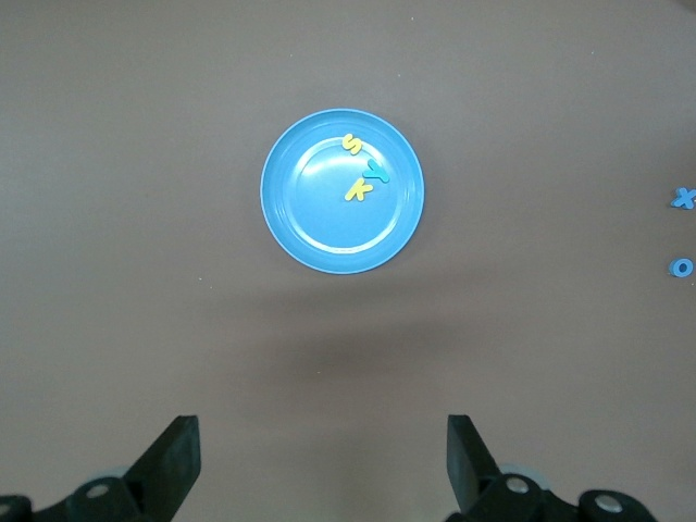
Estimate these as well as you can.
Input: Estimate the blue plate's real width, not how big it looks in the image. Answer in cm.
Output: approx. 19.7 cm
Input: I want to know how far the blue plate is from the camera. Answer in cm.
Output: approx. 52.1 cm
